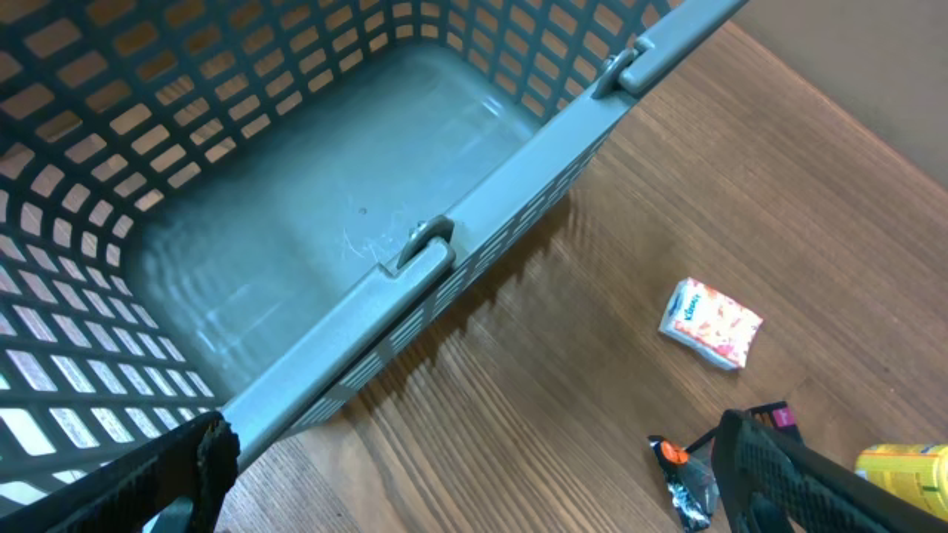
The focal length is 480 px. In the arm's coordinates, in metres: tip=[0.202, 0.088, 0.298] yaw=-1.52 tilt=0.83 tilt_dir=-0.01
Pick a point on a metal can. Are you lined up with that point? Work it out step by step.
Metal can: pixel (904, 467)
Spot straight below the gripper: (445, 450)
Error right in the picture ≈ 0.342 m
Error up in the picture ≈ -0.008 m
Picture right, in the arm's axes = (cos(yaw), sin(yaw)) = (cos(-1.52), sin(-1.52)) = (0.051, -0.999)
Picture up, in the arm's axes = (-sin(yaw), cos(yaw)) = (0.999, 0.051)
Move = error right · picture right + error up · picture up = 0.342 · (0.051, -0.999) + (-0.008) · (0.999, 0.051) = (0.009, -0.342) m
Target = tip + move = (0.202, 0.088) + (0.009, -0.342) = (0.211, -0.254) m
Distance to move = √(0.009² + (-0.342)²) = 0.342 m
Lined up (within 0.02 m)? 0.342 ≥ 0.02, so no
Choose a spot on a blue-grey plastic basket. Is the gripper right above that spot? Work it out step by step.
Blue-grey plastic basket: pixel (285, 160)
Spot straight below the gripper: (445, 450)
Error right in the picture ≈ -0.153 m
Error up in the picture ≈ 0.241 m
Picture right, in the arm's axes = (cos(yaw), sin(yaw)) = (cos(-1.52), sin(-1.52)) = (0.051, -0.999)
Picture up, in the arm's axes = (-sin(yaw), cos(yaw)) = (0.999, 0.051)
Move = error right · picture right + error up · picture up = -0.153 · (0.051, -0.999) + 0.241 · (0.999, 0.051) = (0.233, 0.165) m
Target = tip + move = (0.202, 0.088) + (0.233, 0.165) = (0.435, 0.253) m
Distance to move = √(0.233² + 0.165²) = 0.286 m
Lined up (within 0.02 m)? 0.286 ≥ 0.02, so no
